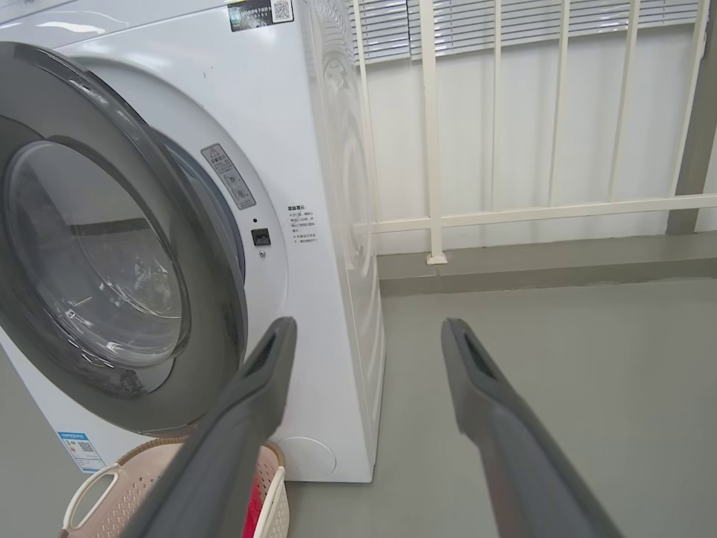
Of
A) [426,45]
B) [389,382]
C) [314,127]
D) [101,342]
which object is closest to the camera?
[314,127]

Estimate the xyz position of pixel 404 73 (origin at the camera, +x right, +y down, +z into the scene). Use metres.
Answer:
(0.151, -0.655, 1.285)

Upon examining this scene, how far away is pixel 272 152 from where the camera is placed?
1.378ft

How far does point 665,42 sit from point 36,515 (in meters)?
2.040

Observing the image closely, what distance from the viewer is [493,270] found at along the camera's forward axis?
127.2 cm

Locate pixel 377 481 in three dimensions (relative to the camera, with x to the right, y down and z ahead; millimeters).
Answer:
(32, 374, 619)

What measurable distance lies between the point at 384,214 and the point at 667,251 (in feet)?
3.198

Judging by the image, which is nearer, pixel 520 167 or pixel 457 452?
pixel 457 452

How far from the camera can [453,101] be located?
1.305 metres

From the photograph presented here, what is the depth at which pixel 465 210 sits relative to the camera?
4.643ft

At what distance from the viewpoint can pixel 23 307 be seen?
1.717ft

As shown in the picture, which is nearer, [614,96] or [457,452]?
[457,452]

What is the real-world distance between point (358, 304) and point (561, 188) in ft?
3.669

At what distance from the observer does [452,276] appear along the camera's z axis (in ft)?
4.244

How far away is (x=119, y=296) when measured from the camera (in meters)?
0.565

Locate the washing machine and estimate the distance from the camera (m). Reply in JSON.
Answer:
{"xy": [284, 90], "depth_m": 0.397}

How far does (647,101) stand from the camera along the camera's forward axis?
4.039 ft

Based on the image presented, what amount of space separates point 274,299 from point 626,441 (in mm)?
661
